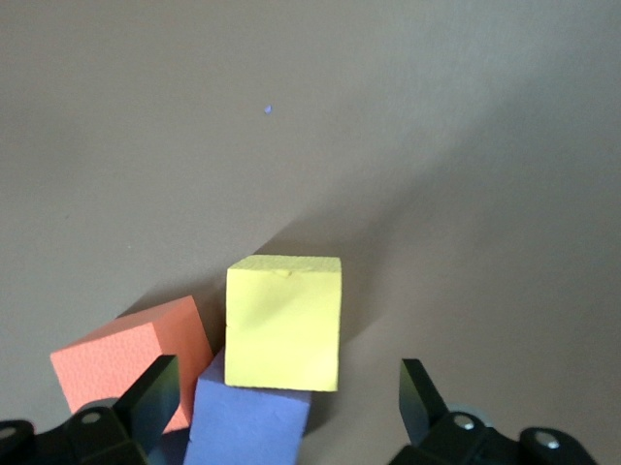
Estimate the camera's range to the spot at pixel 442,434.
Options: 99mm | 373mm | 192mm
99mm

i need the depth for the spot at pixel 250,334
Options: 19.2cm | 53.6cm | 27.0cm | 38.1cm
19.2cm

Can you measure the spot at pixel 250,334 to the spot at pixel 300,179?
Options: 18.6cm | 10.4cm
10.4cm

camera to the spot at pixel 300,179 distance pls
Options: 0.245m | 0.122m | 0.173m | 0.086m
0.245m

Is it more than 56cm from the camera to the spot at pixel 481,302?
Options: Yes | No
No

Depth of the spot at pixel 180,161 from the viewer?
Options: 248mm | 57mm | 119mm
248mm

